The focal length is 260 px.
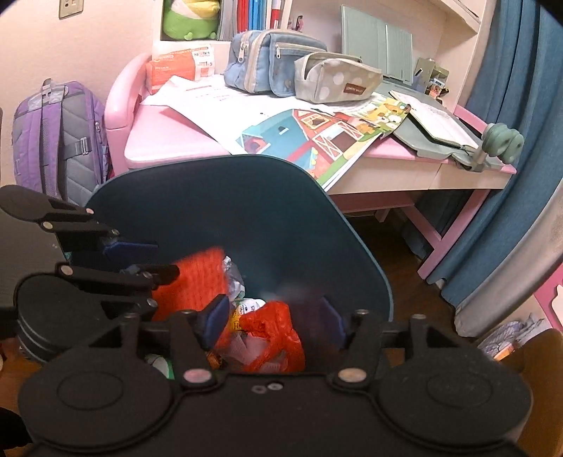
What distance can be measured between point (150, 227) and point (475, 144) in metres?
0.703

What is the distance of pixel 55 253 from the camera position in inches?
3.92

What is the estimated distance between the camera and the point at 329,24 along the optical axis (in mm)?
601

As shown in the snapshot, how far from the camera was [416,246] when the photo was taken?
1.191m

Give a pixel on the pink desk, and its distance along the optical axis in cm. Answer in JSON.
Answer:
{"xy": [165, 140], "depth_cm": 26.9}

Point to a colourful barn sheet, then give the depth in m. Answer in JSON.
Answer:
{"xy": [309, 140], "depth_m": 0.286}

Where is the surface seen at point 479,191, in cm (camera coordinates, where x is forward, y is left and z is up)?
(78.7, -78.9, 18.6)

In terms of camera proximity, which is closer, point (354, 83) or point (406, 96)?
point (354, 83)

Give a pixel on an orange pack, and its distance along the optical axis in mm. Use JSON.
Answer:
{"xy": [176, 67], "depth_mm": 369}

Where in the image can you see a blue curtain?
(536, 117)

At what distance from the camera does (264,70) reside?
0.313 metres

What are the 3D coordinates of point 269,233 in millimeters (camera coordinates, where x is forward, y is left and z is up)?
(313, 10, 7)

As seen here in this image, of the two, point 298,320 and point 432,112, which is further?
point 432,112

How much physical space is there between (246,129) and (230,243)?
5.51 inches

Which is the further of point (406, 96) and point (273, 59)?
point (406, 96)

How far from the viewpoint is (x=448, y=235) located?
38.48 inches

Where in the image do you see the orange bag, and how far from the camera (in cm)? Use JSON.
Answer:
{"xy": [274, 337], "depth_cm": 30.4}

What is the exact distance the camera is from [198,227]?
0.290 meters

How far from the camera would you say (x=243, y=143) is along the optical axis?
0.909ft

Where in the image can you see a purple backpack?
[52,140]

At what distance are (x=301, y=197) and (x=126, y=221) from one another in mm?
179

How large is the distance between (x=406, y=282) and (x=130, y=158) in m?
1.207

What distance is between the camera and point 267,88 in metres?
0.335
